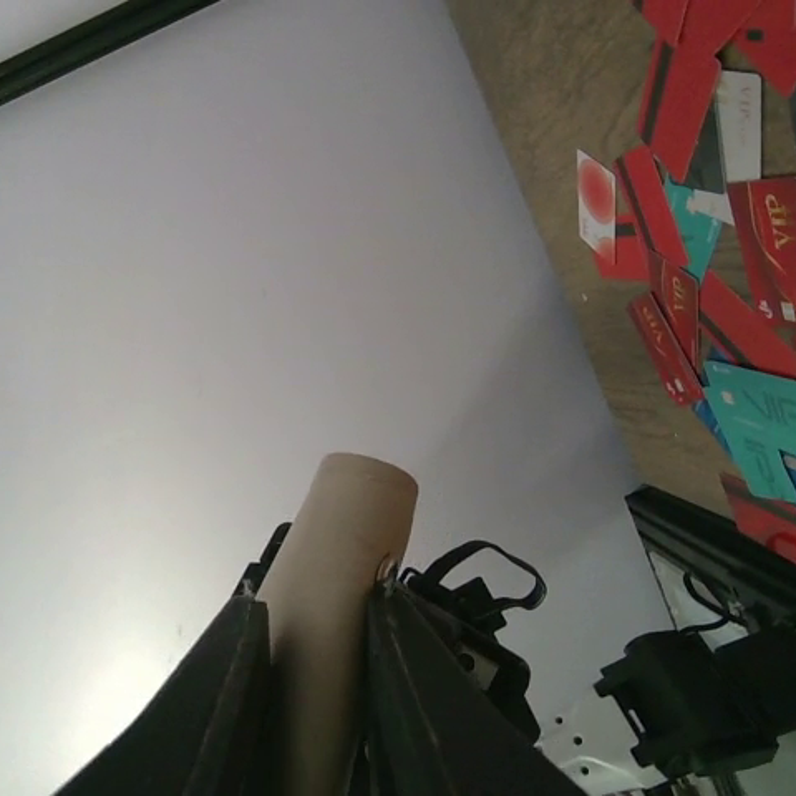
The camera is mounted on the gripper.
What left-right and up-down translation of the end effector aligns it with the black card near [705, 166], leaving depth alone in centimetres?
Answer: Right by 22 cm, then up by 4 cm
